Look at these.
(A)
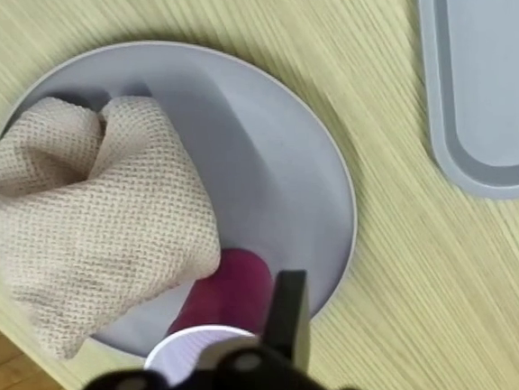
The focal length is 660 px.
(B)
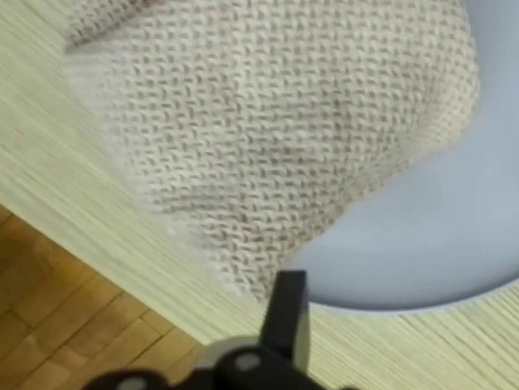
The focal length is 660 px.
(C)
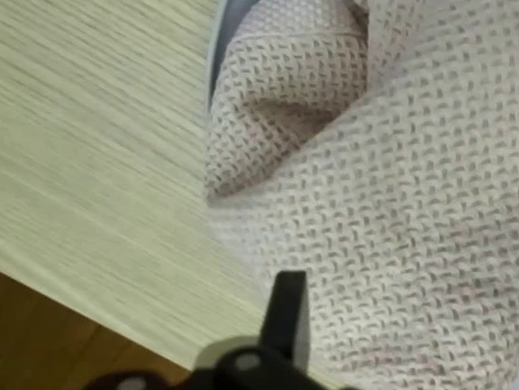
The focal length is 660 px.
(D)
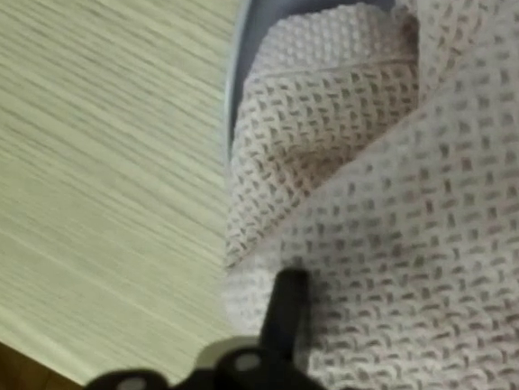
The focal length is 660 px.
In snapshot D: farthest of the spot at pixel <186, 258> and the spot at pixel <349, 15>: the spot at pixel <186, 258>
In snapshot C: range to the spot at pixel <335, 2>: 240 millimetres
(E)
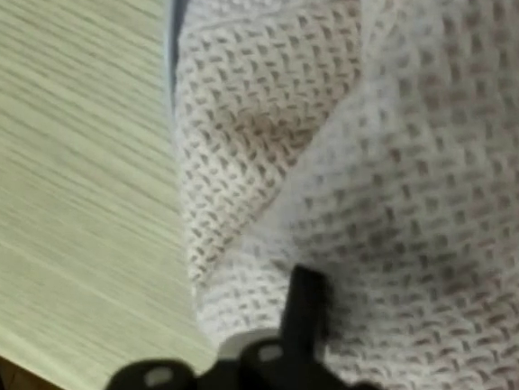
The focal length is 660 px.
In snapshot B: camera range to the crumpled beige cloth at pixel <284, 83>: 225 millimetres
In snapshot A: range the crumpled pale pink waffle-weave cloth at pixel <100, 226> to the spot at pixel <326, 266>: 175 millimetres
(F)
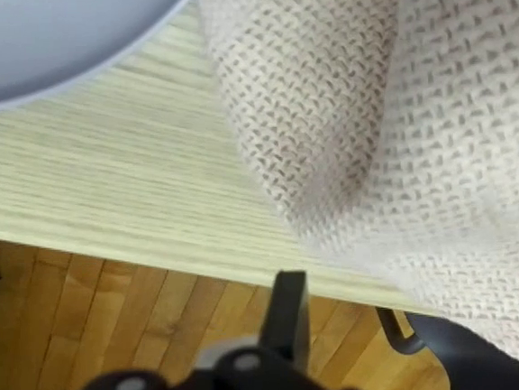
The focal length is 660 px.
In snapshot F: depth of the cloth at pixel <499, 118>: 149 millimetres
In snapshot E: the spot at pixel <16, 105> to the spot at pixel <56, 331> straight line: 86 millimetres
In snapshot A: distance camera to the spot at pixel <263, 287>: 484 millimetres
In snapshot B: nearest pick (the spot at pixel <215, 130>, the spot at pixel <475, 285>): the spot at pixel <215, 130>
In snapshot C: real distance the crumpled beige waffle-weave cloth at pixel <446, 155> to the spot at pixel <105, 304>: 213 millimetres
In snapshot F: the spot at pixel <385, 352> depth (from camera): 1458 millimetres
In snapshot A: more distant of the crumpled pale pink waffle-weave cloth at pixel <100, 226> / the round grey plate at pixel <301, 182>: the round grey plate
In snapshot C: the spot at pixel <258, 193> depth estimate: 204 millimetres
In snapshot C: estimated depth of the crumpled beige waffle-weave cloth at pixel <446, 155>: 181 millimetres
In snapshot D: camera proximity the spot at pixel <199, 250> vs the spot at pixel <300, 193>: the spot at pixel <300, 193>
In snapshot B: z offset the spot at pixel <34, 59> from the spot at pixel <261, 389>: 230 millimetres
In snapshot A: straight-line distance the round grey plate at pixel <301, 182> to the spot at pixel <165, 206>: 109 millimetres
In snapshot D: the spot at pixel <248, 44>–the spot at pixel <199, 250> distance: 84 millimetres
